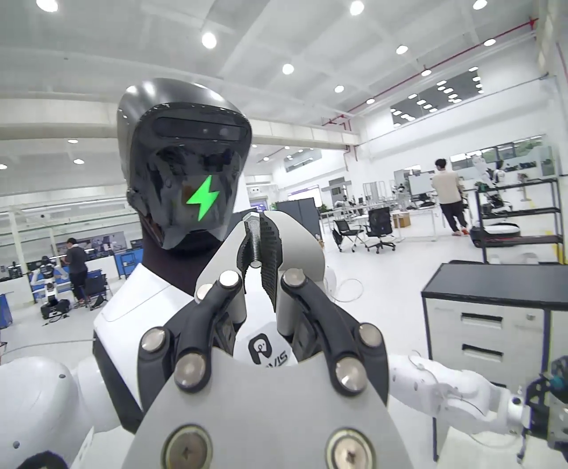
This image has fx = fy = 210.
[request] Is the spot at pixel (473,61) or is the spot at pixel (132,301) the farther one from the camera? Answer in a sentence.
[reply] The spot at pixel (473,61) lies farther out.
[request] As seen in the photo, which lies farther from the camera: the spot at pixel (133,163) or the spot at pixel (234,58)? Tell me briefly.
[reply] The spot at pixel (234,58), by depth.
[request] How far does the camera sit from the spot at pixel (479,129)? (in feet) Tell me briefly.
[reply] Somewhere near 17.5 feet.
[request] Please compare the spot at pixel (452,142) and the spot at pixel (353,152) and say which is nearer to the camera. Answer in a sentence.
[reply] The spot at pixel (452,142) is closest.
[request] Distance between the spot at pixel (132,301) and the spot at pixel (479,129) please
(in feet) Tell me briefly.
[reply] Looks like 27.2 feet.
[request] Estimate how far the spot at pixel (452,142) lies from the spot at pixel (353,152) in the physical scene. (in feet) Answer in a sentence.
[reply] That's roughly 10.1 feet.
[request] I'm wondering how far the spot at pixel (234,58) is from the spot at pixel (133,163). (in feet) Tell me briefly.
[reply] About 16.2 feet apart.
